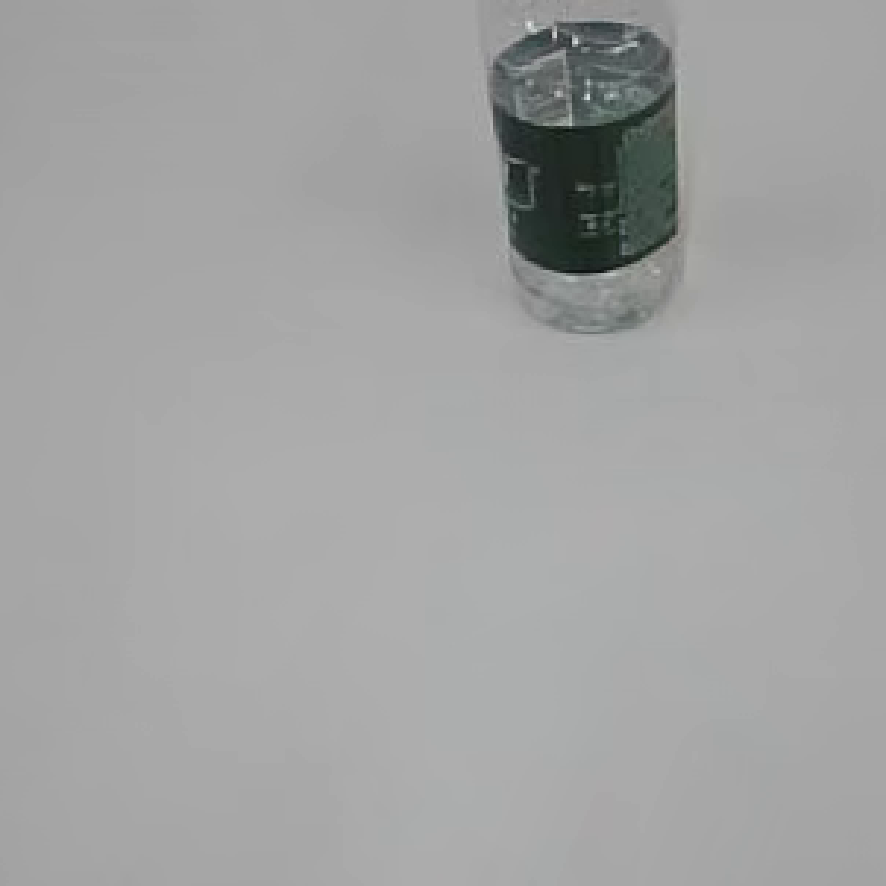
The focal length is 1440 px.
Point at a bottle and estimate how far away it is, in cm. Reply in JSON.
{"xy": [588, 174], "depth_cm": 44.2}
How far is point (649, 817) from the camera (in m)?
0.38
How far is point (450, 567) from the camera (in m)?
0.43
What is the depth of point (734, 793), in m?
0.38
